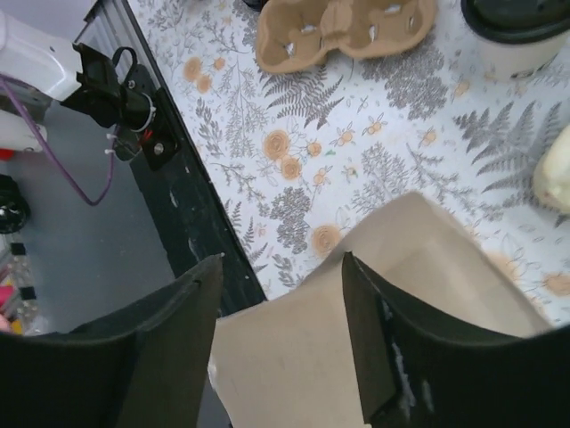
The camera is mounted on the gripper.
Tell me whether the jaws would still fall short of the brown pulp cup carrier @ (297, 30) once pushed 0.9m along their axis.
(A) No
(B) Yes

(A)

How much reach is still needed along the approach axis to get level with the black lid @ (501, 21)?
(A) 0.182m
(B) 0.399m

(A)

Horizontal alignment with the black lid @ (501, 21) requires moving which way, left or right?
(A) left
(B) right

(B)

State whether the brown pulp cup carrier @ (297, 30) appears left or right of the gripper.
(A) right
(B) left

(A)

